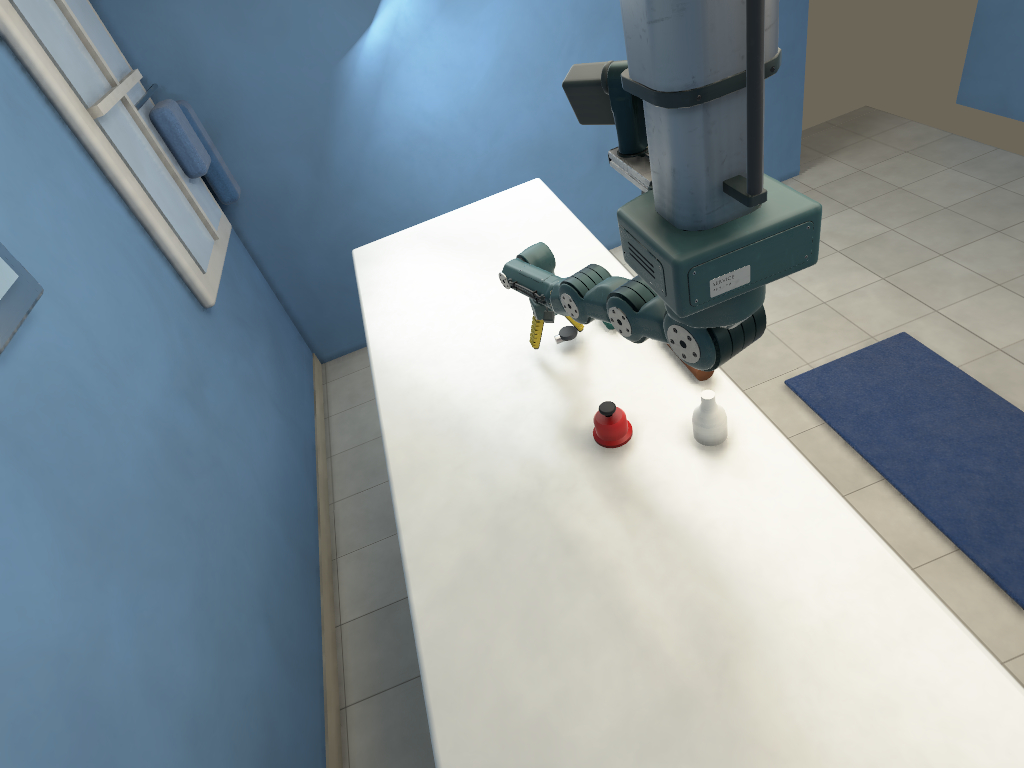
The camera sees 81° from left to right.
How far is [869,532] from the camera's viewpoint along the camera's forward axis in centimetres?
97.1

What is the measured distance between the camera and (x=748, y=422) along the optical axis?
1196 millimetres

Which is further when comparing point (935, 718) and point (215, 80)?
point (215, 80)

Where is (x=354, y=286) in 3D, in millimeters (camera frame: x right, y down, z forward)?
(-855, -529, 3233)

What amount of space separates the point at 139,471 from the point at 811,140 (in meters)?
4.14

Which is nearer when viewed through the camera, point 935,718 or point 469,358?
point 935,718

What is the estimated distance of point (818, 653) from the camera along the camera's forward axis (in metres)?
0.86

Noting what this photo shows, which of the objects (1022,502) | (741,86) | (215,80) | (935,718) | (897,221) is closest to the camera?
(741,86)

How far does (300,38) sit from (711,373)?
2292 mm

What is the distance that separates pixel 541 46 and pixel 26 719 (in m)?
2.94

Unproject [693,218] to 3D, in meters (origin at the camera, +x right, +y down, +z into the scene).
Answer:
(0.203, -0.185, 0.665)

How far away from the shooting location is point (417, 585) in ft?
3.68

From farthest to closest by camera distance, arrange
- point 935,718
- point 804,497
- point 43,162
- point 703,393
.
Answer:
point 43,162 → point 703,393 → point 804,497 → point 935,718

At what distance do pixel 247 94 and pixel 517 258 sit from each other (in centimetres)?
194.8

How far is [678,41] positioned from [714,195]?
16.5 cm

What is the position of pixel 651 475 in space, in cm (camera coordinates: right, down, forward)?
(27.3, 17.9, 116.5)

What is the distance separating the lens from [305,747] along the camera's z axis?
166.8 centimetres

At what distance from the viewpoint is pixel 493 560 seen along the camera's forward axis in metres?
1.12

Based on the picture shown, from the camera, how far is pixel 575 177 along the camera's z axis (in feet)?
10.54

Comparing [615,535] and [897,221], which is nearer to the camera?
[615,535]

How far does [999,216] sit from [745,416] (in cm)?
262.0

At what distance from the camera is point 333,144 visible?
2784mm

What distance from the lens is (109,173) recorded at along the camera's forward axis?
1.82 m
